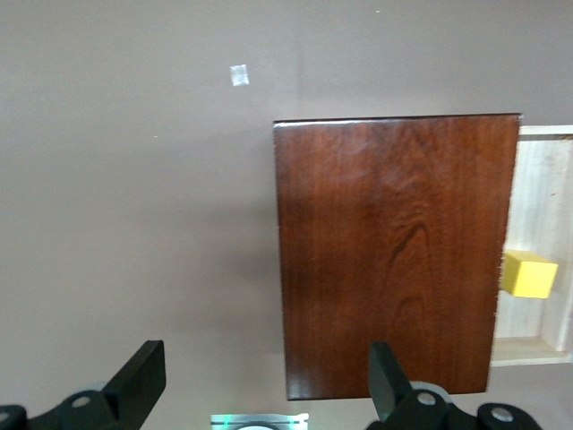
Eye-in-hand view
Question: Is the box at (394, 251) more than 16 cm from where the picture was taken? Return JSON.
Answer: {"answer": true}

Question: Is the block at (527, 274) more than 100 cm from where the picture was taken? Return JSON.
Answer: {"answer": false}

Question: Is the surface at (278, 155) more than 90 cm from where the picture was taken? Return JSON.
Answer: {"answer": false}

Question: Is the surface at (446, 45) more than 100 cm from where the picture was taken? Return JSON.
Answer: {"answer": false}

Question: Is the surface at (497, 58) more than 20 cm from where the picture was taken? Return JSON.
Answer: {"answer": true}

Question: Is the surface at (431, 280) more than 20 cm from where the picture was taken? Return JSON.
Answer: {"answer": true}

